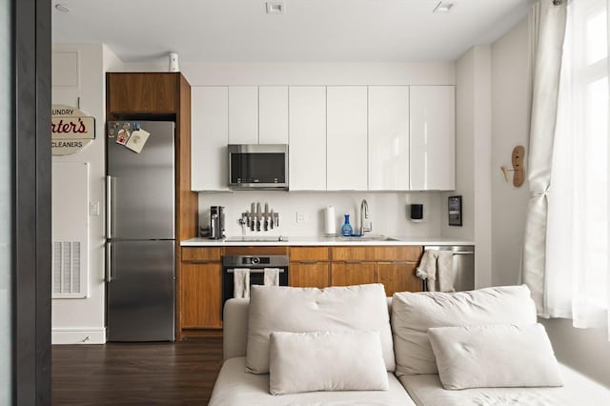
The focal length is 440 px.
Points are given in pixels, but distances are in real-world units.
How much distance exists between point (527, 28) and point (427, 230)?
2.22 meters

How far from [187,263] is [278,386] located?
2.54 m

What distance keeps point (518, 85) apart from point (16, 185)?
3651 mm

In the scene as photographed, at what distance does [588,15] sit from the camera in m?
2.71

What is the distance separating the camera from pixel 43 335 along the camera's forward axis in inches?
47.9

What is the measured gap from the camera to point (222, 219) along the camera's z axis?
4523 mm

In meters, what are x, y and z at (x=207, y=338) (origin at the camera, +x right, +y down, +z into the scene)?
(-0.92, 1.28, 4.13)

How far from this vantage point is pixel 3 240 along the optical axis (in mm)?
1076

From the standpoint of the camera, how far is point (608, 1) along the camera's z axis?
2.41 m

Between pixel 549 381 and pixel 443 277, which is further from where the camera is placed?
pixel 443 277

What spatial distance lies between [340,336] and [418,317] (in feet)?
1.40

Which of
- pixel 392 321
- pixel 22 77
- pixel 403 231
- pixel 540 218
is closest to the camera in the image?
pixel 22 77

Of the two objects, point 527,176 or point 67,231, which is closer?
point 527,176

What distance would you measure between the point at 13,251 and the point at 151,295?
3071 mm

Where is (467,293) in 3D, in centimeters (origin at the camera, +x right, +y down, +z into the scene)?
(81, 45, 219)

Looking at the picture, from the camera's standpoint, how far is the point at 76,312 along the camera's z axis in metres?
3.97

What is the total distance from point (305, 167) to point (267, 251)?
99 cm

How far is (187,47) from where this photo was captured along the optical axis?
161 inches

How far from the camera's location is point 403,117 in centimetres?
455

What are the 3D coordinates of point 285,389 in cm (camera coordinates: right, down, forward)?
(-8, 76, 177)

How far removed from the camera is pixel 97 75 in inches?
158

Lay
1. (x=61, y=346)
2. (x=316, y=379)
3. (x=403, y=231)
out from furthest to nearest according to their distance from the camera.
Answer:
(x=403, y=231), (x=61, y=346), (x=316, y=379)
